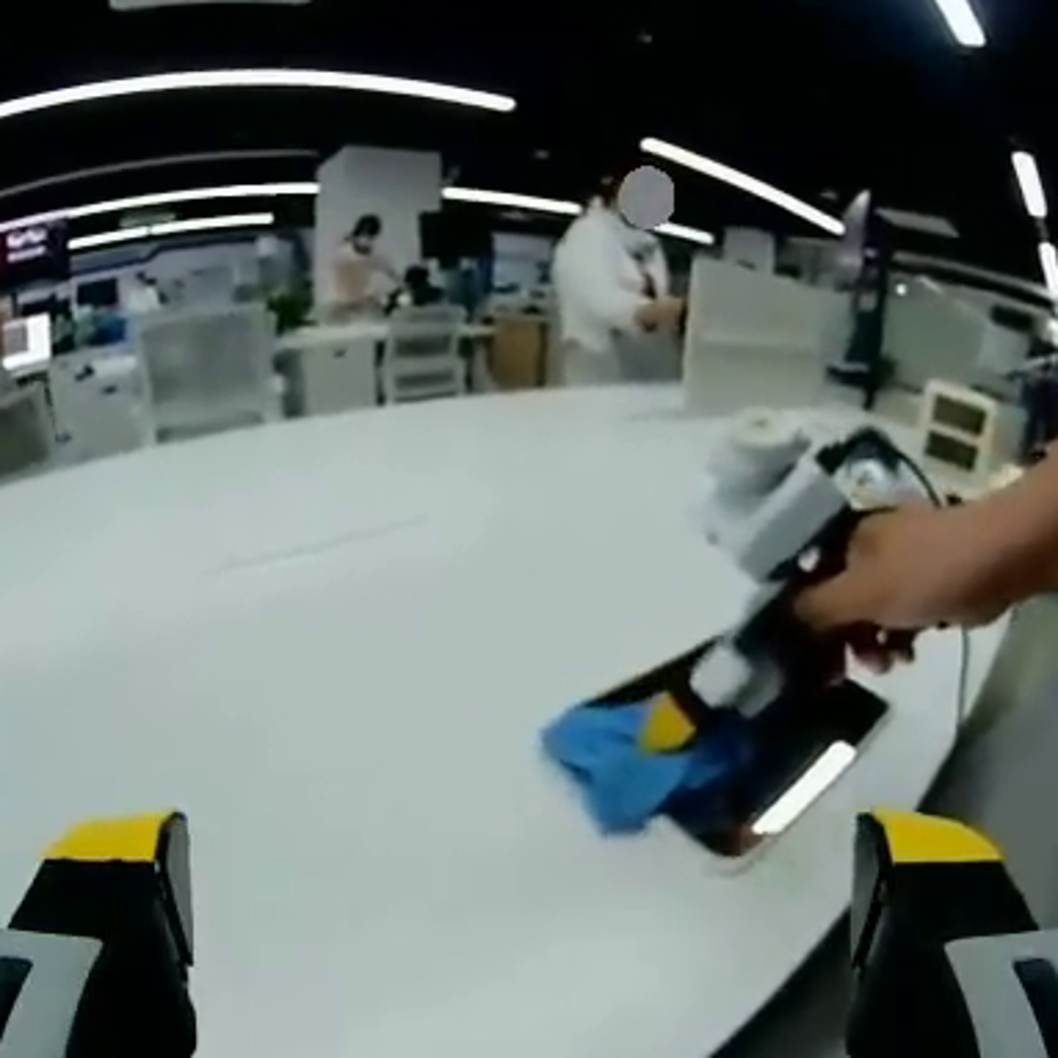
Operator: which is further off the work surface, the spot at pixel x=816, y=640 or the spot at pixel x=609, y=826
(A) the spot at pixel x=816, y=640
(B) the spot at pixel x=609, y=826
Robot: (A)
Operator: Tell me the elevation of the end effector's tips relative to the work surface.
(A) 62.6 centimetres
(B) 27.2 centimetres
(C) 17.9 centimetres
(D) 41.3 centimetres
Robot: (C)
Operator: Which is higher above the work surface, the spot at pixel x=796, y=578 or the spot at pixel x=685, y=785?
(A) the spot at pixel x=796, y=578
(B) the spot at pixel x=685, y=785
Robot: (A)
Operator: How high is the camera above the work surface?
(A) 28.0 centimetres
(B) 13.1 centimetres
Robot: (A)
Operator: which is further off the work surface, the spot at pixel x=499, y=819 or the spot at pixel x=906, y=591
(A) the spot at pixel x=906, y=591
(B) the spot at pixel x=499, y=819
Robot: (A)
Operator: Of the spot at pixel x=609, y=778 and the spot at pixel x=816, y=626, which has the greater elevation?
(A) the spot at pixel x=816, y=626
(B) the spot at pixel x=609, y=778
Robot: (A)
